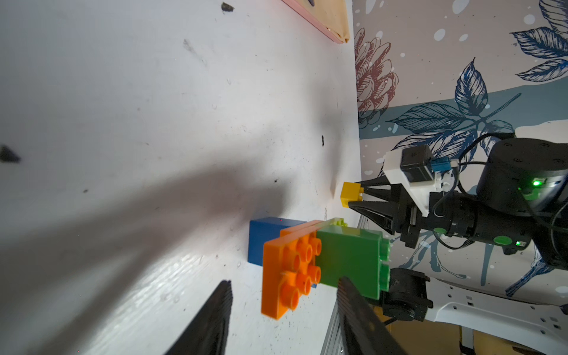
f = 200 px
Prompt: I'm aiming for the green brick near x=353, y=248: left or right from here?
Response: right

Prompt: Estimate depth: the green brick near x=353, y=248. Measure in cm. Number only.
Response: 11.9

